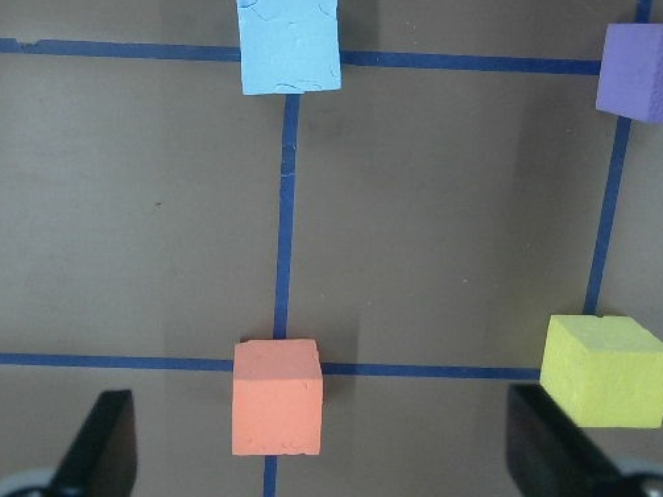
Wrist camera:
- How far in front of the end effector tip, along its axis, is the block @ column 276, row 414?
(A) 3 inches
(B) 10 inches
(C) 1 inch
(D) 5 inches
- B
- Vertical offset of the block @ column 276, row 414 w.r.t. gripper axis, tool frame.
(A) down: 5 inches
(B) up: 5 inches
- A
